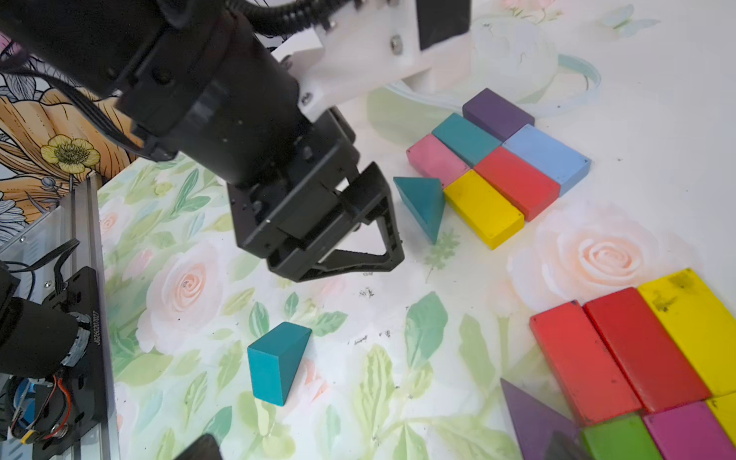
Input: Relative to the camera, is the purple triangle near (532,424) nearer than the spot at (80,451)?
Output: Yes.
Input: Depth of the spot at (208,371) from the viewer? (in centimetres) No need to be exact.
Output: 28
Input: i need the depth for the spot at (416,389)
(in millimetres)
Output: 212
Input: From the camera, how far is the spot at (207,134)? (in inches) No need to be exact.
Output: 5
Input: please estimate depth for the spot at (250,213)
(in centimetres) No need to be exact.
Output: 15
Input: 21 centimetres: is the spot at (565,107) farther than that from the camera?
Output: Yes.
